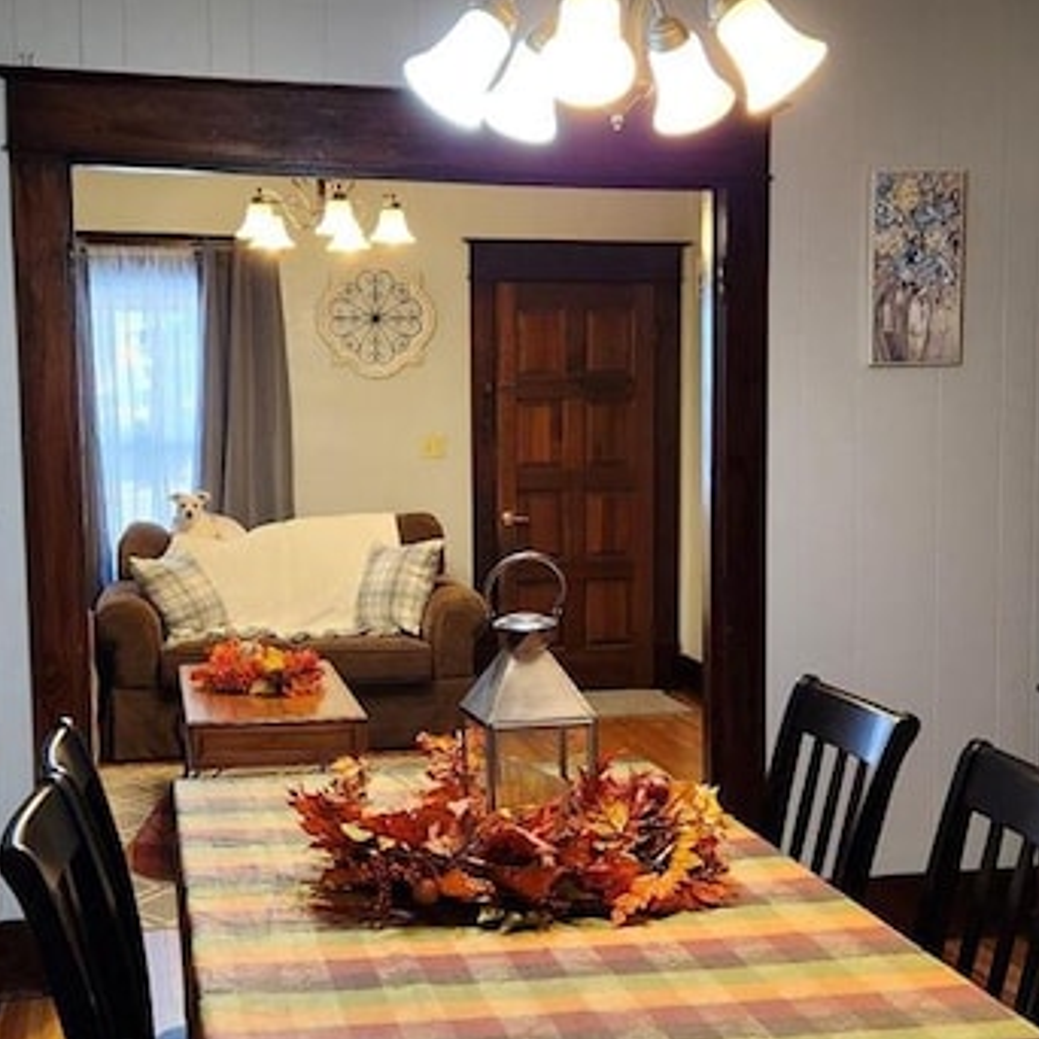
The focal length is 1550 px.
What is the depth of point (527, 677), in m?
2.158
